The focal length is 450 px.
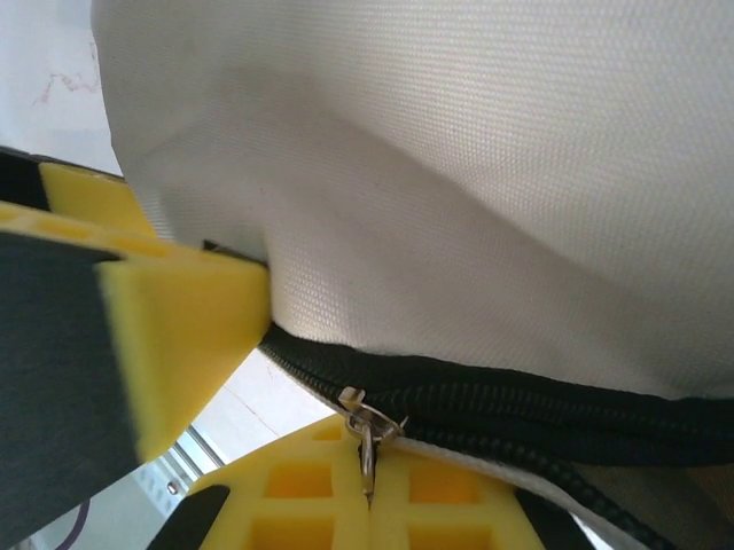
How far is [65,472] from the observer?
0.238 feet

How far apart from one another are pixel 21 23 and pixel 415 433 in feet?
1.162

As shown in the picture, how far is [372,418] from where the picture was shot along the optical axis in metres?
0.080

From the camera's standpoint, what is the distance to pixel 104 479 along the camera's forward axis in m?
0.076

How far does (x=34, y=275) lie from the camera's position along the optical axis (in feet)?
0.208

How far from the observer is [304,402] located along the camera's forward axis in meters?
0.225

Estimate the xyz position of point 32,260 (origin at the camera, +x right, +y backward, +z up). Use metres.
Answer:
(-0.047, -0.063, 0.002)

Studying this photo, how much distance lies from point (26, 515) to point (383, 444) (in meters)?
0.058

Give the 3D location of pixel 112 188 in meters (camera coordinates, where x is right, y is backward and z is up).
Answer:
(-0.085, -0.151, 0.029)

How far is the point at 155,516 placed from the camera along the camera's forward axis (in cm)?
36.3

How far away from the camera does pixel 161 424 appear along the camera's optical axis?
0.260 ft

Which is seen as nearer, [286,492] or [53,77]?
[286,492]

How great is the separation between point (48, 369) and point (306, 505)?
44 mm

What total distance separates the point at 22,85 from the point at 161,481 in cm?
30.0

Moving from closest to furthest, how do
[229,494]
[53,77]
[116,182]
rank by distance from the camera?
[229,494] → [116,182] → [53,77]

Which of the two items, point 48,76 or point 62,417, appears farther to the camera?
point 48,76

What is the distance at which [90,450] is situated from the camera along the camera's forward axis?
0.241 feet
